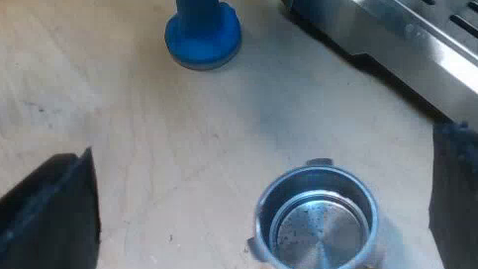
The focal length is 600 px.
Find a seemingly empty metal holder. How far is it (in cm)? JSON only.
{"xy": [317, 226], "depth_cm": 30.2}
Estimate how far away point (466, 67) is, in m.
0.320
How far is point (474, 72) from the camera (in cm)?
31.8
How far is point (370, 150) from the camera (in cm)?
35.1
